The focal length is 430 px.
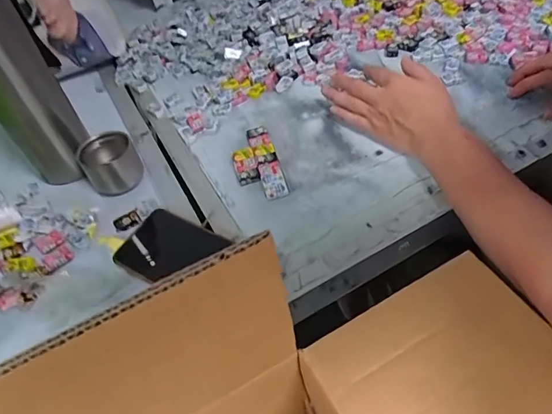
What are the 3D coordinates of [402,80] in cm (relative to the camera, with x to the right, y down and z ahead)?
(14.7, -14.7, 50.1)

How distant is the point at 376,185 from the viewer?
491 millimetres

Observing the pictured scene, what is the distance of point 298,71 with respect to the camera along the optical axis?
630mm

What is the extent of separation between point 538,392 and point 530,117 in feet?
1.150

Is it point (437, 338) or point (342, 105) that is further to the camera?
point (342, 105)

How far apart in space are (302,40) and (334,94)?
140 mm

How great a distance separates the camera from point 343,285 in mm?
440

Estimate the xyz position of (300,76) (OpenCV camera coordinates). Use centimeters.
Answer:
(3.6, -18.8, 62.5)

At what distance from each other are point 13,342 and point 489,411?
1.363 feet

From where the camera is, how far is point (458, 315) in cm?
34.1

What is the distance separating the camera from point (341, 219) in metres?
0.466

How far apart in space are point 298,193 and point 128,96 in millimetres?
317

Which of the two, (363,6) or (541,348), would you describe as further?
(363,6)

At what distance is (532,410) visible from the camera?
0.956 ft

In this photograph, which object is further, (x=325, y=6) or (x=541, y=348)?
(x=325, y=6)

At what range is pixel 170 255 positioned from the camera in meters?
0.768

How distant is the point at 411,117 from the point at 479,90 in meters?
0.147

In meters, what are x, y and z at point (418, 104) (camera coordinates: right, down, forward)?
(0.162, -0.117, 0.489)

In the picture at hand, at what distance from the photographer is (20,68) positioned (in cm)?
44.7

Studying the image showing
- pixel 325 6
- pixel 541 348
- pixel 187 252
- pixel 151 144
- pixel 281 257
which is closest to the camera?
pixel 541 348

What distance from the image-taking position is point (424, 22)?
25.89 inches

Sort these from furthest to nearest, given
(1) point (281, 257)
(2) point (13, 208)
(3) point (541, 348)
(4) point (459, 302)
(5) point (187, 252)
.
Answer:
1. (5) point (187, 252)
2. (2) point (13, 208)
3. (1) point (281, 257)
4. (4) point (459, 302)
5. (3) point (541, 348)

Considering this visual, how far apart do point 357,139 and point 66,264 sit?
36.1 cm
